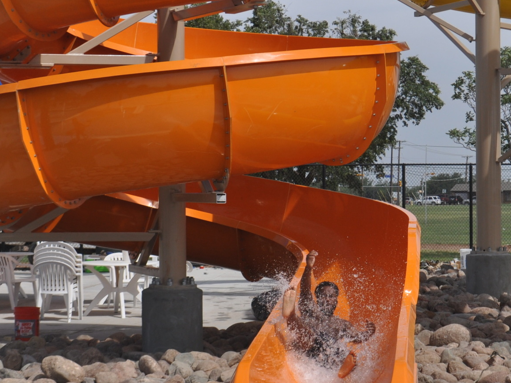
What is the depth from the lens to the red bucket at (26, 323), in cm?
778.1
